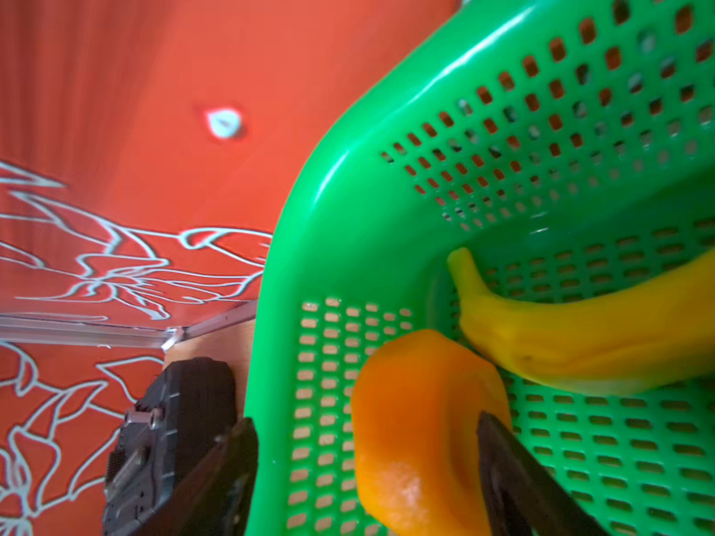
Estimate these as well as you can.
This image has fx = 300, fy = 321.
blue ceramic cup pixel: no blue ceramic cup in view
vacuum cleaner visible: no
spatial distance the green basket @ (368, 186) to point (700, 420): 14.4 cm
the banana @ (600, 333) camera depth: 9.8 cm
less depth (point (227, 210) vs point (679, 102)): point (679, 102)
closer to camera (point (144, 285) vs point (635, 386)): point (635, 386)
